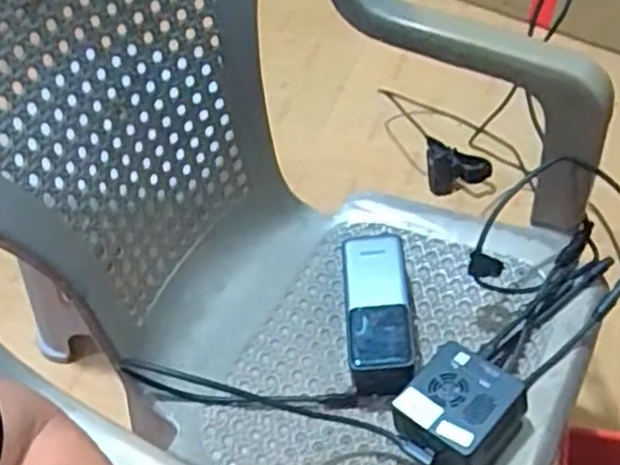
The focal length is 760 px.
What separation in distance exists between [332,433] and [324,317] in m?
0.12

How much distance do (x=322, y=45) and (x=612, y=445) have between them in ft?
3.12

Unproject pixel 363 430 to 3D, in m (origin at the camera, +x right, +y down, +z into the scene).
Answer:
(0.043, 0.157, 0.601)

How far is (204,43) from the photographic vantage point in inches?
23.50

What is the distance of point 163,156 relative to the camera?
612 millimetres

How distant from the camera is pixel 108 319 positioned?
1.785 feet

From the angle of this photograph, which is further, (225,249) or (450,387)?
(225,249)

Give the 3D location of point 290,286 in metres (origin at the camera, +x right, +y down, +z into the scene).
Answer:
(-0.018, 0.050, 0.706)

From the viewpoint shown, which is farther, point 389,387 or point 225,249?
point 225,249

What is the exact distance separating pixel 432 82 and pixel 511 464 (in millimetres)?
824

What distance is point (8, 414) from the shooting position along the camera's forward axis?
1.027 feet

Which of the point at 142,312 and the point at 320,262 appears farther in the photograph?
the point at 320,262

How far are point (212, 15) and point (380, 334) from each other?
0.28 meters

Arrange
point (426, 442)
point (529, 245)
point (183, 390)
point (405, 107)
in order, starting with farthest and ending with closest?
point (405, 107)
point (529, 245)
point (183, 390)
point (426, 442)

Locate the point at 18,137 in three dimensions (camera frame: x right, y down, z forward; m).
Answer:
(-0.182, -0.059, 0.482)

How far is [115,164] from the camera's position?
57.0cm

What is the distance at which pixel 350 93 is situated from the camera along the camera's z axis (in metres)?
1.33

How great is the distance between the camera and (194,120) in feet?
2.05

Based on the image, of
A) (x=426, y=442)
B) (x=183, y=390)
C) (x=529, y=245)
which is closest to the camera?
(x=426, y=442)

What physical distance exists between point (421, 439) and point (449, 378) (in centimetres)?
5.0

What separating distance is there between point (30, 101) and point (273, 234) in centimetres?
27.5

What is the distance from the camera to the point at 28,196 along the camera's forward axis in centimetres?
48.4

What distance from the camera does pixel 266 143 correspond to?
0.68 m
